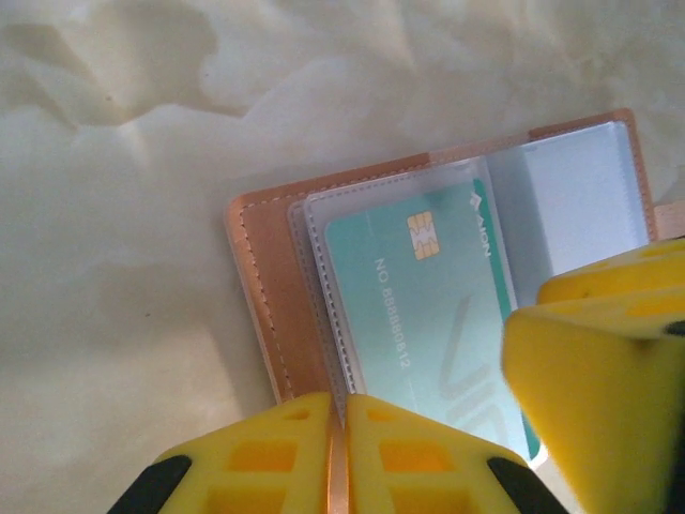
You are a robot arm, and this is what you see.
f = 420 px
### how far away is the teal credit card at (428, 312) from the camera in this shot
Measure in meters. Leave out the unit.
0.109

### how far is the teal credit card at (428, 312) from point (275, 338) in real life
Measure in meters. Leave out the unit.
0.040

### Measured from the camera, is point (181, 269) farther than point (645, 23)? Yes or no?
no

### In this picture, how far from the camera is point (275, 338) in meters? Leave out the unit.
0.097

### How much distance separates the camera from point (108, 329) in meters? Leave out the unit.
0.086

